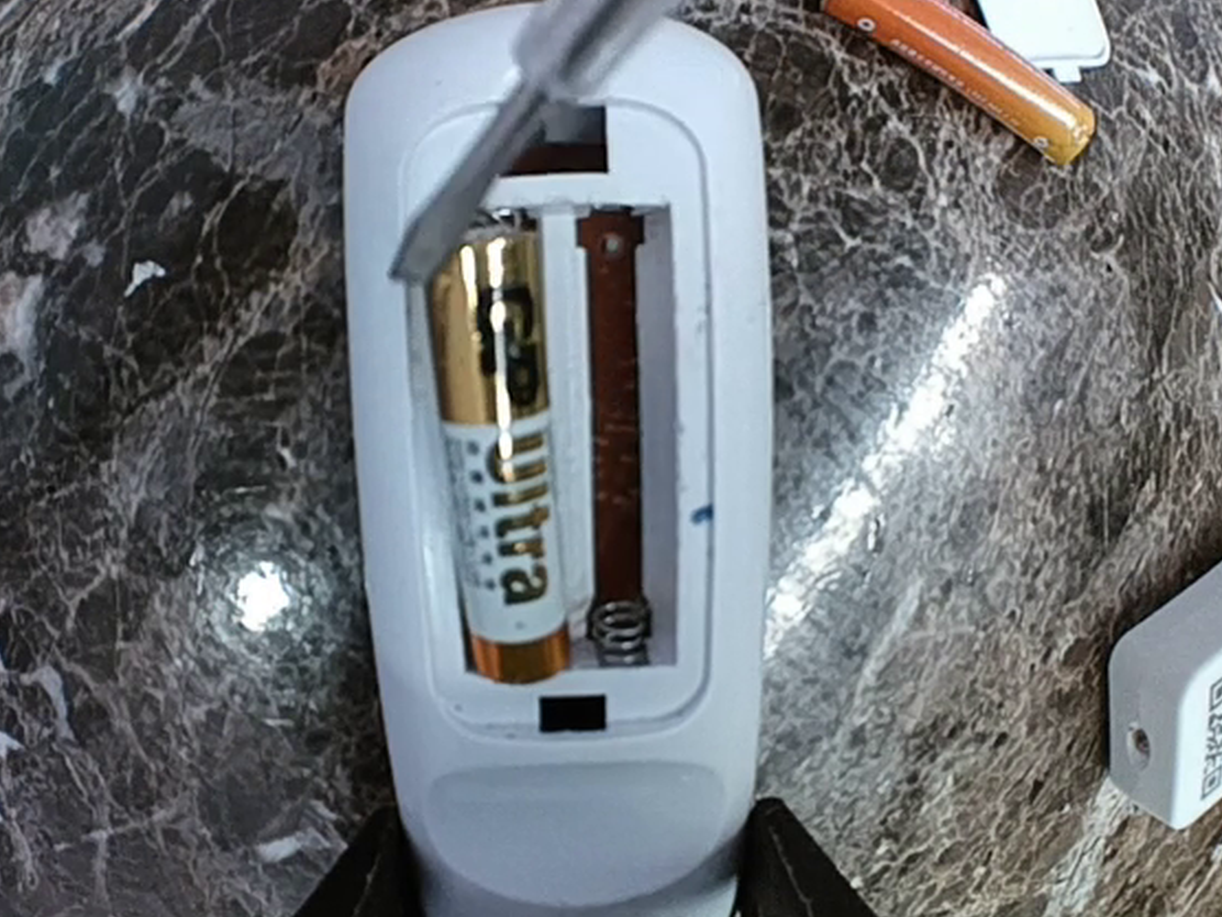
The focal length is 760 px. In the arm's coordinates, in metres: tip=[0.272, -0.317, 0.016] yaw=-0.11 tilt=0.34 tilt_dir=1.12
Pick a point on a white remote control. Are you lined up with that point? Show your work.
White remote control: at (561, 788)
Spot straight below the gripper: (581, 840)
Gap right in the picture ≈ -0.004 m
Gap up in the picture ≈ 0.019 m
Picture right, in the arm's axes = (cos(yaw), sin(yaw)) = (cos(-0.11), sin(-0.11)) = (0.994, -0.110)
Picture up, in the arm's axes = (-sin(yaw), cos(yaw)) = (0.110, 0.994)
Move = gap right * picture right + gap up * picture up = -0.004 * (0.994, -0.110) + 0.019 * (0.110, 0.994) = (-0.002, 0.019) m
Target = tip + move = (0.272, -0.317) + (-0.002, 0.019) = (0.270, -0.298) m
Distance to move = sqrt((-0.002)^2 + 0.019^2) = 0.019 m
Lined up (within 0.02 m)? 0.019 < 0.02, so yes
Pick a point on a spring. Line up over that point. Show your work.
Spring: at (627, 627)
Spot straight below the gripper: (581, 840)
Gap right in the picture ≈ 0.003 m
Gap up in the picture ≈ 0.036 m
Picture right, in the arm's axes = (cos(yaw), sin(yaw)) = (cos(-0.11), sin(-0.11)) = (0.994, -0.110)
Picture up, in the arm's axes = (-sin(yaw), cos(yaw)) = (0.110, 0.994)
Move = gap right * picture right + gap up * picture up = 0.003 * (0.994, -0.110) + 0.036 * (0.110, 0.994) = (0.007, 0.035) m
Target = tip + move = (0.272, -0.317) + (0.007, 0.035) = (0.279, -0.282) m
Distance to move = sqrt(0.007^2 + 0.035^2) = 0.036 m
Lined up before the move (within 0.02 m)? 0.036 >= 0.02, so no
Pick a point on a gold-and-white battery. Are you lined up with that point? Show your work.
Gold-and-white battery: at (500, 484)
Spot straight below the gripper: (581, 840)
Gap right in the picture ≈ -0.010 m
Gap up in the picture ≈ 0.052 m
Picture right, in the arm's axes = (cos(yaw), sin(yaw)) = (cos(-0.11), sin(-0.11)) = (0.994, -0.110)
Picture up, in the arm's axes = (-sin(yaw), cos(yaw)) = (0.110, 0.994)
Move = gap right * picture right + gap up * picture up = -0.010 * (0.994, -0.110) + 0.052 * (0.110, 0.994) = (-0.004, 0.053) m
Target = tip + move = (0.272, -0.317) + (-0.004, 0.053) = (0.268, -0.264) m
Distance to move = sqrt((-0.004)^2 + 0.053^2) = 0.053 m
Lined up (within 0.02 m)? 0.053 >= 0.02, so no
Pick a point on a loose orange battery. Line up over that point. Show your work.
Loose orange battery: at (954, 56)
Spot straight below the gripper: (581, 840)
Gap right in the picture ≈ 0.051 m
Gap up in the picture ≈ 0.104 m
Picture right, in the arm's axes = (cos(yaw), sin(yaw)) = (cos(-0.11), sin(-0.11)) = (0.994, -0.110)
Picture up, in the arm's axes = (-sin(yaw), cos(yaw)) = (0.110, 0.994)
Move = gap right * picture right + gap up * picture up = 0.051 * (0.994, -0.110) + 0.104 * (0.110, 0.994) = (0.062, 0.098) m
Target = tip + move = (0.272, -0.317) + (0.062, 0.098) = (0.334, -0.219) m
Distance to move = sqrt(0.062^2 + 0.098^2) = 0.116 m
Lined up before the move (within 0.02 m)? 0.116 >= 0.02, so no
